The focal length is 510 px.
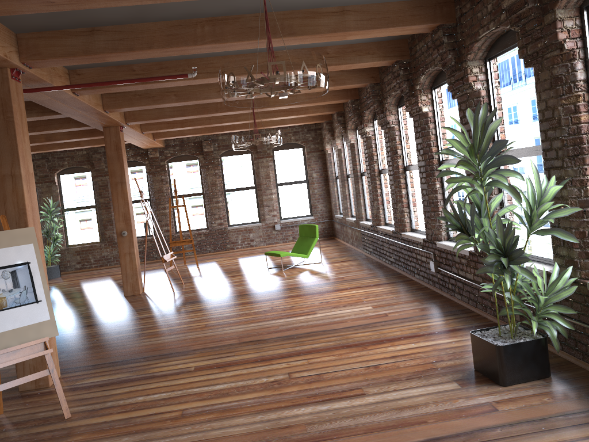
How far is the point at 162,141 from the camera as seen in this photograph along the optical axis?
1360cm

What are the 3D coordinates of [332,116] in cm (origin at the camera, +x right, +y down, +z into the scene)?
(94, -198, 1246)

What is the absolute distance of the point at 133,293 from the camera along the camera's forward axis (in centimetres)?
927

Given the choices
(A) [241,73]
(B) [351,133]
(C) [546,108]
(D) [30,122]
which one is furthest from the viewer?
(B) [351,133]

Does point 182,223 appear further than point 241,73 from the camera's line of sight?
Yes

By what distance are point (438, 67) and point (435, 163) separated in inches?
52.0

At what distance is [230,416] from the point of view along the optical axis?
149 inches

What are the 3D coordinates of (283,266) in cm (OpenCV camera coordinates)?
(-23, 143, 1059)

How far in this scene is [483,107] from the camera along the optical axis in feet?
12.3

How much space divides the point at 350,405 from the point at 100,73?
16.1 ft

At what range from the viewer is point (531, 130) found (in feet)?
15.1

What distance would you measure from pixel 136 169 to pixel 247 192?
3.15 meters

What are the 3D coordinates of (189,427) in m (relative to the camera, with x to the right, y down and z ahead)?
(-0.76, 1.67, 3.70)

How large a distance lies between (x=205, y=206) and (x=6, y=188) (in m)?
9.47

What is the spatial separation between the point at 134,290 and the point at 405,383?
21.3ft

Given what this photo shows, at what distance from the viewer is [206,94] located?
7912 mm

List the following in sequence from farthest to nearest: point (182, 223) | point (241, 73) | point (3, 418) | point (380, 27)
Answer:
point (182, 223), point (380, 27), point (3, 418), point (241, 73)

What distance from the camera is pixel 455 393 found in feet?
12.2

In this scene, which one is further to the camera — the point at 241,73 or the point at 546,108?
the point at 546,108

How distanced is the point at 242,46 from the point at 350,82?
3271 mm

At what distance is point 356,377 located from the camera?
4.26 m

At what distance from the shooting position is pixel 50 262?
13160mm

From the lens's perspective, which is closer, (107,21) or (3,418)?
(3,418)
